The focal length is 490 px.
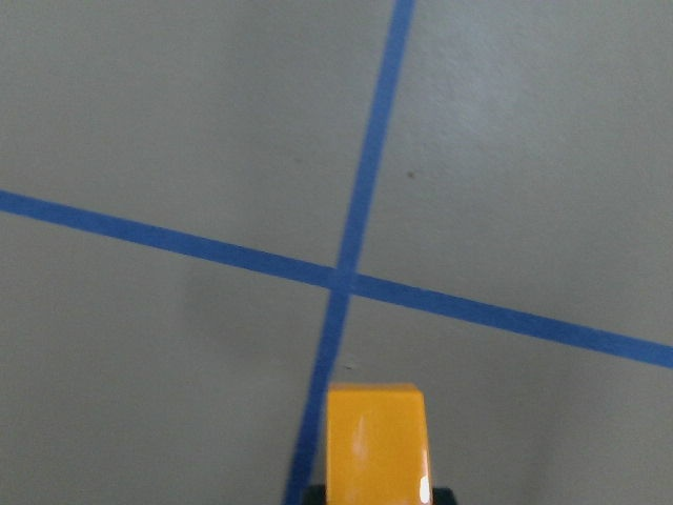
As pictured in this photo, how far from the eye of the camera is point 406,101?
24.6 centimetres

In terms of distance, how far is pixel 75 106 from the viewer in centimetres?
25.0

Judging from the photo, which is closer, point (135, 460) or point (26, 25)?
point (135, 460)

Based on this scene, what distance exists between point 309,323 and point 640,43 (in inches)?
8.62

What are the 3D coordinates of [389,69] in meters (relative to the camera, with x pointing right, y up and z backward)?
(0.026, 0.092, -0.247)

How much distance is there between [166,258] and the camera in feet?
0.79

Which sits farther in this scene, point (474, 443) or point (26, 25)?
point (26, 25)

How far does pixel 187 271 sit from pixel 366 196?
3.76 inches

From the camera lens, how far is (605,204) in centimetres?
23.7

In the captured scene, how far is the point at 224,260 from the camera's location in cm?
23.9

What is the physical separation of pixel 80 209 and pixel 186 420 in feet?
0.39

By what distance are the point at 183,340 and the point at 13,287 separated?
0.09m

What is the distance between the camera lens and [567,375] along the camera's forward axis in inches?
9.03

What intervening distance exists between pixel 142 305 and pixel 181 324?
0.02 metres

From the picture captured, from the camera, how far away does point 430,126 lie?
0.24 m

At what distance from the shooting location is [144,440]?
0.23 m

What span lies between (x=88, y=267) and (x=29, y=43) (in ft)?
0.41

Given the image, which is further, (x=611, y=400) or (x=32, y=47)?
(x=32, y=47)

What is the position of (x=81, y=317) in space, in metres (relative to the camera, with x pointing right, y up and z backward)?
(-0.126, -0.033, -0.239)

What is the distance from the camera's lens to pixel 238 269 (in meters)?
0.24

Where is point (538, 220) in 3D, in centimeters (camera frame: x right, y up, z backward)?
(9.8, 1.5, -23.7)
